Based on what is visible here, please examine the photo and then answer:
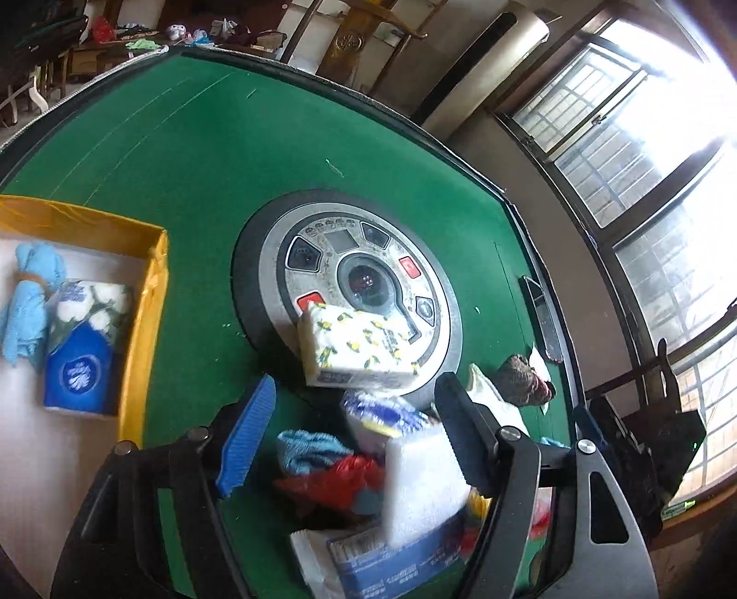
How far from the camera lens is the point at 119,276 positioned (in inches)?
5.23

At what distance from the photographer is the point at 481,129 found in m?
1.563

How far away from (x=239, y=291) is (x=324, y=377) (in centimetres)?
8.3

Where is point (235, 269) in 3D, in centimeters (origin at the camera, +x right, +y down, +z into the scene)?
(-8.4, -2.4, 18.7)

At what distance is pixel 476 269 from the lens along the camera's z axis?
0.360m

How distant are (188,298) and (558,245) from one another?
1.369m

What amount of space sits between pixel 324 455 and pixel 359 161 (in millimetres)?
337

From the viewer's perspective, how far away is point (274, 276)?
0.200 metres

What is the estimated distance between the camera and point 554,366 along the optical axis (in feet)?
1.225

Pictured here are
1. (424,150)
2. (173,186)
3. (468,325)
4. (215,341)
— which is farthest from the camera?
(424,150)

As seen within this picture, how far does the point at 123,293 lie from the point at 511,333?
399mm

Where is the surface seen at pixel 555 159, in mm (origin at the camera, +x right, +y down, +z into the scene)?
(1133, -814, 1157)

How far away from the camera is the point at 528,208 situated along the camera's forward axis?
1208 millimetres

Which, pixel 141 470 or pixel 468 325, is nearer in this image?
pixel 141 470

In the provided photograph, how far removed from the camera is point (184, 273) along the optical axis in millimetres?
166

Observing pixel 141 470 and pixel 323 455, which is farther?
pixel 323 455

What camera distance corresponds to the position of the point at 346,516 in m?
0.130

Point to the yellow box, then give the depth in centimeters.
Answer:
[152, 286], 11.6 centimeters

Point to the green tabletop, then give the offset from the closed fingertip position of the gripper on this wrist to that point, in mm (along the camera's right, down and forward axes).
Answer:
(184,161), offset (-155, -165, 73)
